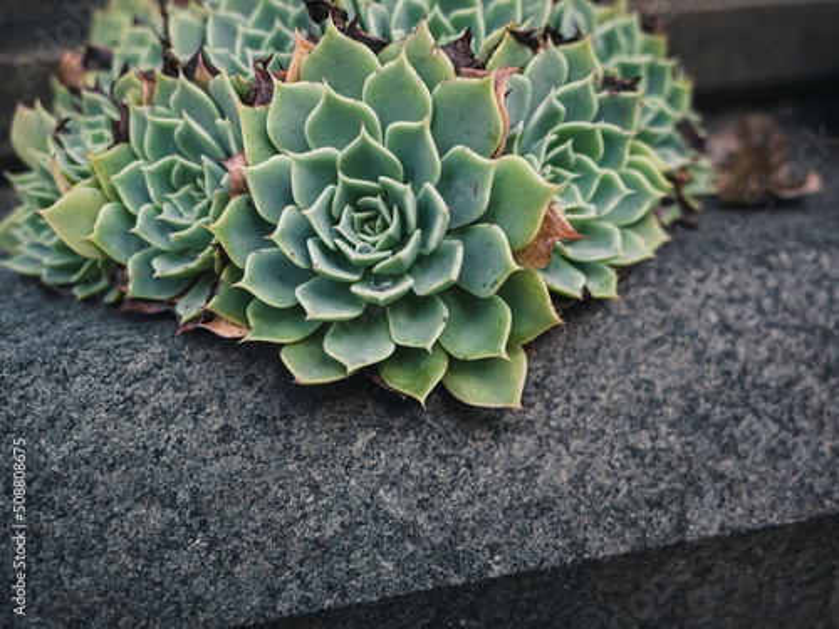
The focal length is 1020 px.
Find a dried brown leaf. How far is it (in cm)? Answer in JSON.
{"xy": [759, 165], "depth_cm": 48.5}
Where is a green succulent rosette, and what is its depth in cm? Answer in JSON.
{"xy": [386, 227], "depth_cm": 32.8}
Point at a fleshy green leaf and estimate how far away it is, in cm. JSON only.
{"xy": [519, 200], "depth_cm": 32.5}
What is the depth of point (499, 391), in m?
0.337
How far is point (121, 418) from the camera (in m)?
0.336
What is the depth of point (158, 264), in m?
0.353
